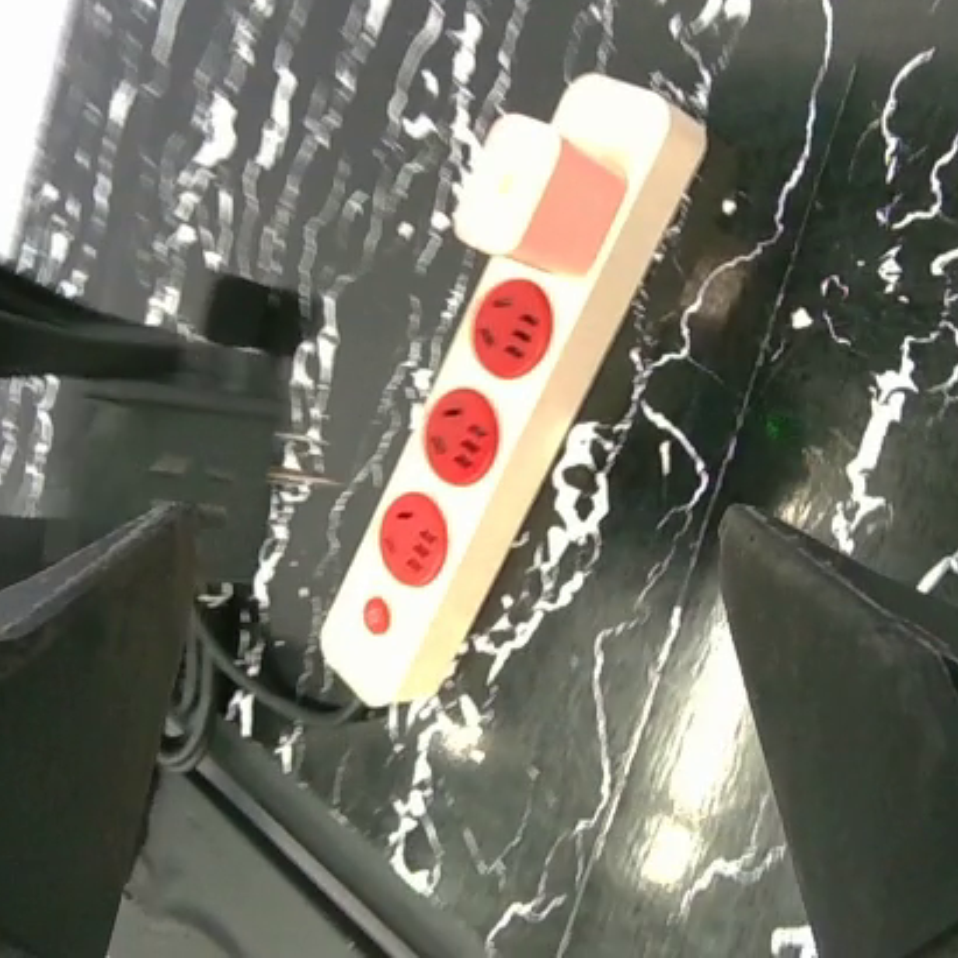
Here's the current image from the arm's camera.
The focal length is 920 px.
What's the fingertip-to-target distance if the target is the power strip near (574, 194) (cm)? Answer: about 16.7 cm
